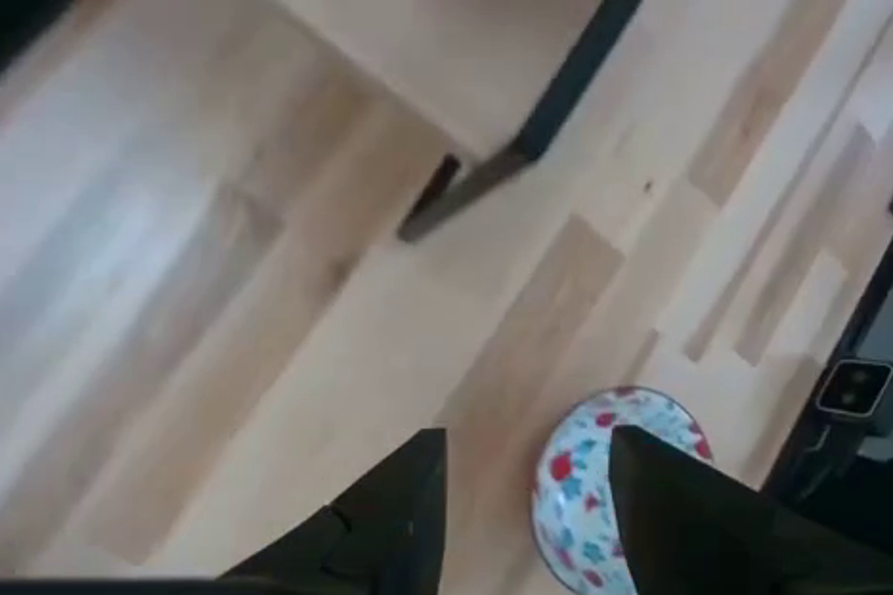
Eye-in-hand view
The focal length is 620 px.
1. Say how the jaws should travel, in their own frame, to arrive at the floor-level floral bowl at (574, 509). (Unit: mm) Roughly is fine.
right by 43mm / down by 147mm / forward by 200mm
